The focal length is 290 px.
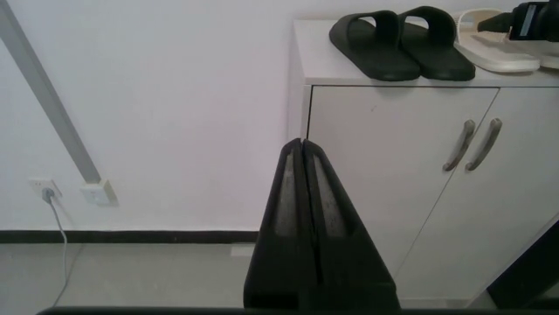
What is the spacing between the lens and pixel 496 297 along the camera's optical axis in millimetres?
959

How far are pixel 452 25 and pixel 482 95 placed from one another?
125 millimetres

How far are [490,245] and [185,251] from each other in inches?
37.19

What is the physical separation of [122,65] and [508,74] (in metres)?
0.749

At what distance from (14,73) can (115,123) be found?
0.236 m

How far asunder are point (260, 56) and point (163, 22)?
0.723 feet

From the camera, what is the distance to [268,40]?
635mm

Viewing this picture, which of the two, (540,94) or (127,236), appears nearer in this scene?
(540,94)

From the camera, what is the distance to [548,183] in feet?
1.694

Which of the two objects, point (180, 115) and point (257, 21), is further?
point (180, 115)

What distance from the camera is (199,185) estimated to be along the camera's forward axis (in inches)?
35.79

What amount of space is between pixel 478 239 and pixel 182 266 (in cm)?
91.1

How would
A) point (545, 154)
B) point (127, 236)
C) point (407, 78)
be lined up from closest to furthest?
point (407, 78) < point (545, 154) < point (127, 236)

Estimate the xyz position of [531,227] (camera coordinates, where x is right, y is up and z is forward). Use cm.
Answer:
(55.5, -14.4, 60.0)

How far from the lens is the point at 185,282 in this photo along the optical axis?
38.82 inches

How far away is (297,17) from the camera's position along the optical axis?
0.613m

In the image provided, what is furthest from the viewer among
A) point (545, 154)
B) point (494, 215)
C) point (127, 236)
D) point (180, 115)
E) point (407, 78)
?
point (127, 236)

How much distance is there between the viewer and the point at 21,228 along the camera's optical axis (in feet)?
3.377

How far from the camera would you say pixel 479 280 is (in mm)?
746

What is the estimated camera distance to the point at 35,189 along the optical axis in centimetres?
90.3

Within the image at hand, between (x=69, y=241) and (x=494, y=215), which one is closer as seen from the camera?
(x=494, y=215)

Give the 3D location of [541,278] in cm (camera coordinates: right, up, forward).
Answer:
(75.3, -33.0, 78.3)

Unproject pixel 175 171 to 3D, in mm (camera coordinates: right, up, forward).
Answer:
(-307, -30, 867)
